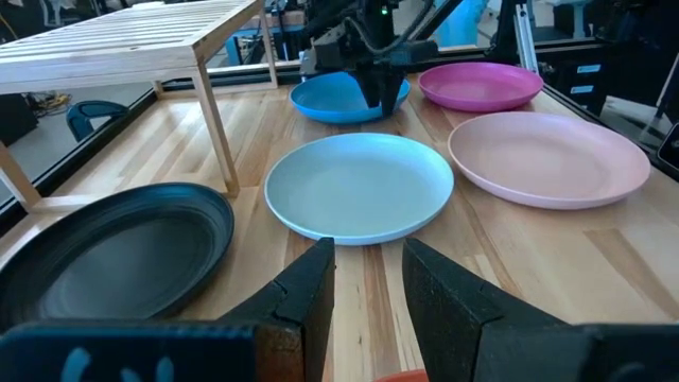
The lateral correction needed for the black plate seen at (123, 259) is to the left.
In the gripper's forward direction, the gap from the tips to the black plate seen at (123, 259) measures 0.18 meters.
